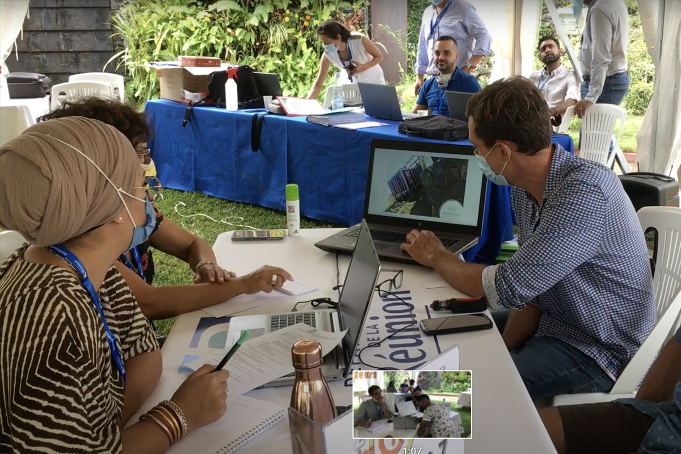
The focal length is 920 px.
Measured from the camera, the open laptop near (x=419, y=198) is 2.17 m away.
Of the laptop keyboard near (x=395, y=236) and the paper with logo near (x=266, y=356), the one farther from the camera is the laptop keyboard.
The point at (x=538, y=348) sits 1.85 m from the camera.
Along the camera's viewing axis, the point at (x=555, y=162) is 1.84 m out.
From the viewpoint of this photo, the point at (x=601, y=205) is 1.74 m away.
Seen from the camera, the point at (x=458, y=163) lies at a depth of 2.14 m.
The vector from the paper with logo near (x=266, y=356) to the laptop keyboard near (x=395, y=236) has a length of 0.64 m.
